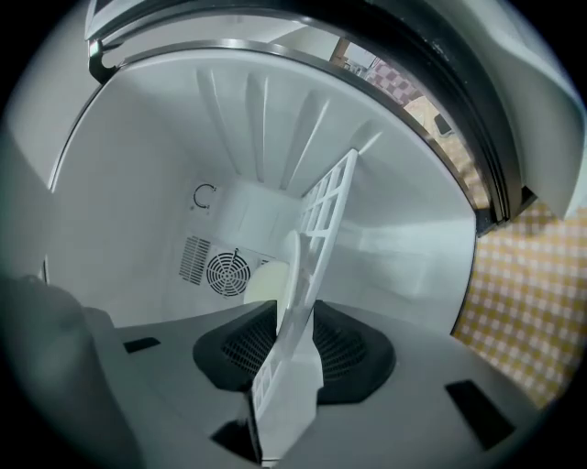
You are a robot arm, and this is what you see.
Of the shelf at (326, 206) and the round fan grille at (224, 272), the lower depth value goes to the shelf.
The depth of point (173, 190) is 183 millimetres.
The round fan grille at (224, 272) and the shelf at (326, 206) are 211 millimetres apart.
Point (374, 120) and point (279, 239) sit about 218 millimetres from each other.
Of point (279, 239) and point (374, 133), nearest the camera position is point (374, 133).
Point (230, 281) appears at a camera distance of 234 millimetres.
